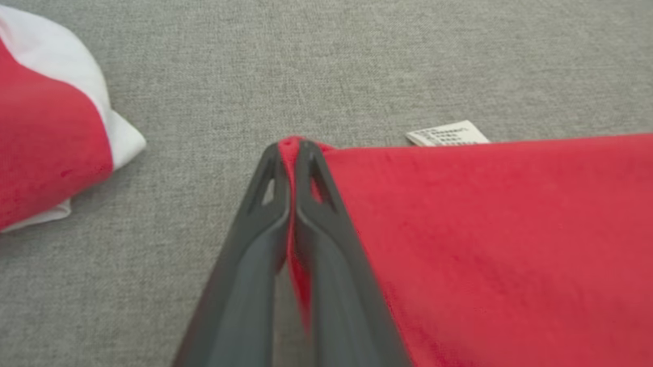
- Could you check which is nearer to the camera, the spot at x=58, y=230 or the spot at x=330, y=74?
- The spot at x=58, y=230.
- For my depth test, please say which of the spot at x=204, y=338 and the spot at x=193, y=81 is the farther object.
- The spot at x=193, y=81.
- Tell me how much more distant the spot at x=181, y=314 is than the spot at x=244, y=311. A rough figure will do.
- 48 mm.
